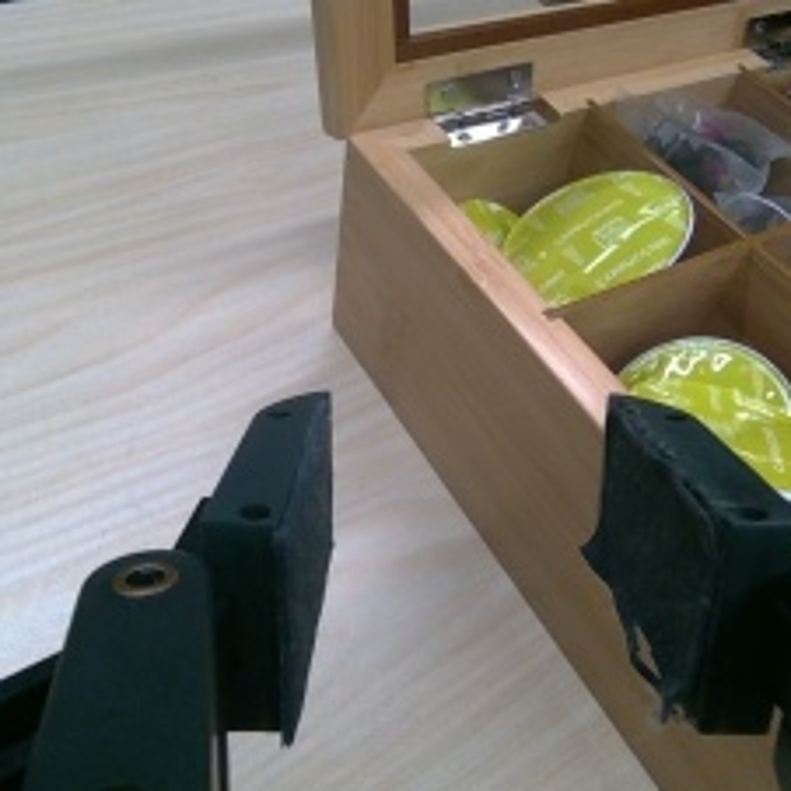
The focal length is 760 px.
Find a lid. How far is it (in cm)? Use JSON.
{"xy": [386, 47], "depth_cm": 20.1}
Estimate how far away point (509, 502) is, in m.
0.199
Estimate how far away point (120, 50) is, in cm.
35.8
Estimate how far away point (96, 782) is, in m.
0.050
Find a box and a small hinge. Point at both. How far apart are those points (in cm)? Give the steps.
Box: pixel (491, 365), depth ≈ 18.4 cm
Small hinge: pixel (484, 106), depth ≈ 22.5 cm
Offset in the image plane ≈ 8.0 cm
Depth offset = 22.5 - 18.4 = 4.1 cm
Total distance = √(offset in the image plane² + depth offset²) = √(8.0² + 4.1²) = 9.0 cm
